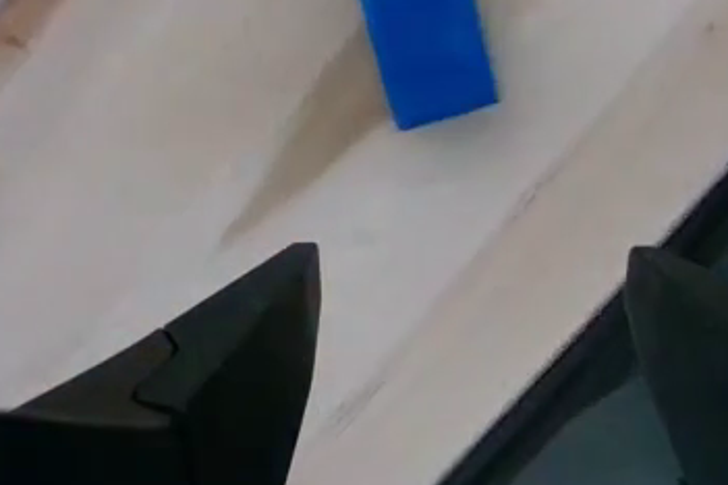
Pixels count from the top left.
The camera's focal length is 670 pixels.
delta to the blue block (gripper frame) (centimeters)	left 0.5, up 2.6, forward 11.4
